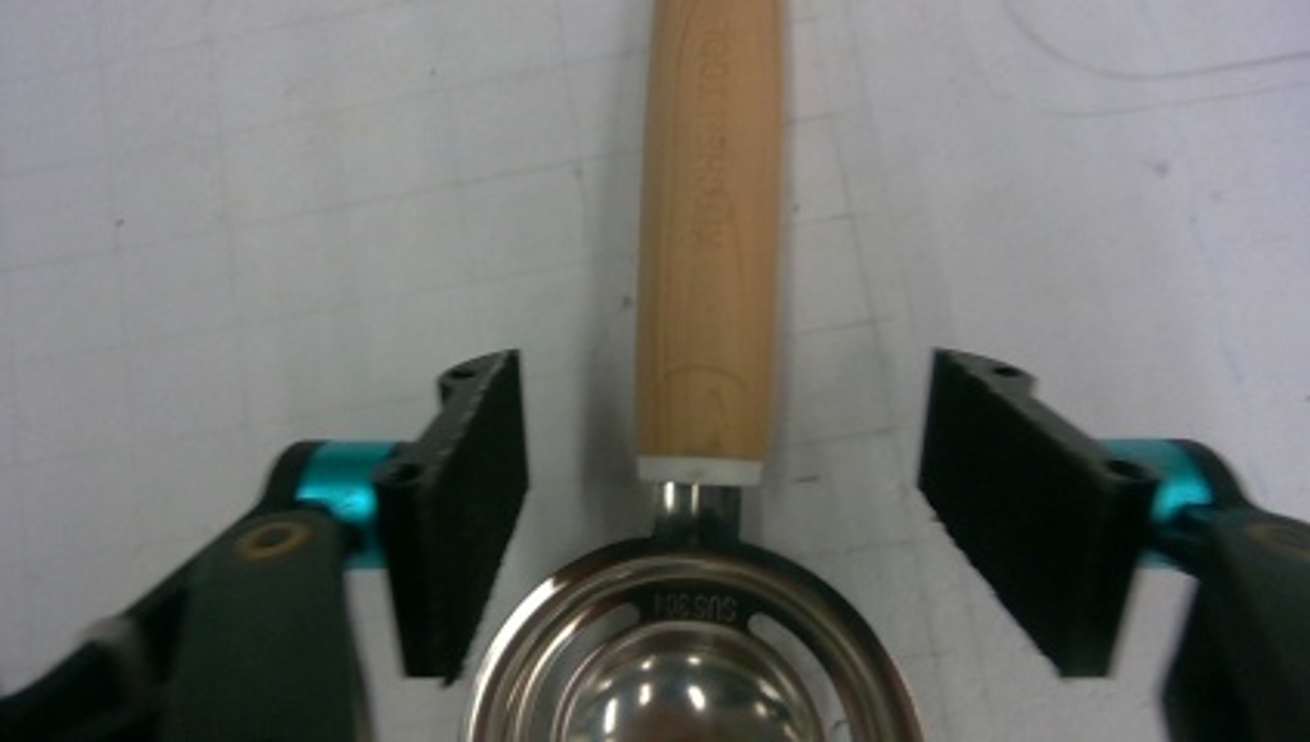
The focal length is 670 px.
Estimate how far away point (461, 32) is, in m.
0.13
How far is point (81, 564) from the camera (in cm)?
12.8
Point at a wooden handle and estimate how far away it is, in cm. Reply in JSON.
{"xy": [712, 196], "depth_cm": 10.3}
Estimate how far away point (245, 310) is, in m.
0.13
